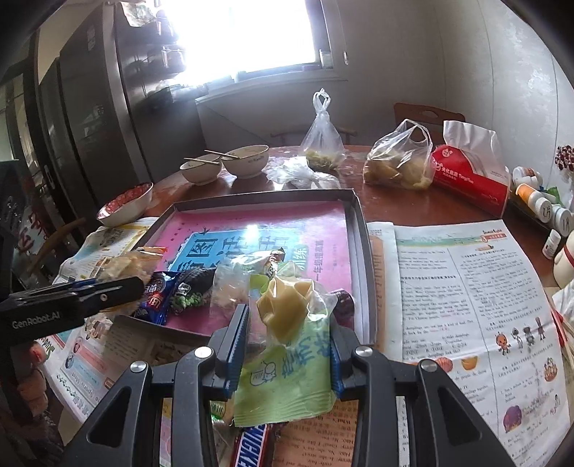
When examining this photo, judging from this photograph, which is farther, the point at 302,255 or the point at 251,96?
the point at 251,96

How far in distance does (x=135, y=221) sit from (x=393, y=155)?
0.562 m

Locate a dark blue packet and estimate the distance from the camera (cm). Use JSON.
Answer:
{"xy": [156, 292], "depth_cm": 19.9}

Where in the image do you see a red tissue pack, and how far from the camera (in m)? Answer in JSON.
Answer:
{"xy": [468, 176], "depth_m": 0.299}

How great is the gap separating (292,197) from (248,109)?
113.4 cm

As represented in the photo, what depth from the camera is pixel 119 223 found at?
40.5 cm

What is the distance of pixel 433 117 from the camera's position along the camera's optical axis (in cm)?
84.5

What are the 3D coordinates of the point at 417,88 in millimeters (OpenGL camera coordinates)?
(742, 854, -918)

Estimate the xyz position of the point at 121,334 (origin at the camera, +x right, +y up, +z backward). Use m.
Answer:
(-0.200, -0.117, -0.191)

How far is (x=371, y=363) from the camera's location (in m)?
0.067

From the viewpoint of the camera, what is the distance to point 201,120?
1.237 metres

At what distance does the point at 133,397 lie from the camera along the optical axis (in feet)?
0.144

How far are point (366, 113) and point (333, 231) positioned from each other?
1135 millimetres

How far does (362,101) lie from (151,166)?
115.0 cm

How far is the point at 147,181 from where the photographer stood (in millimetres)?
860

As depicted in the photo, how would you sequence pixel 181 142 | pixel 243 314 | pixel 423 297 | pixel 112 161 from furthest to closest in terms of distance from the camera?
pixel 181 142 → pixel 112 161 → pixel 423 297 → pixel 243 314

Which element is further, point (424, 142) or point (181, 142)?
point (181, 142)

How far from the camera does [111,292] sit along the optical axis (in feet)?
0.367

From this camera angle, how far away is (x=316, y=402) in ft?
0.239
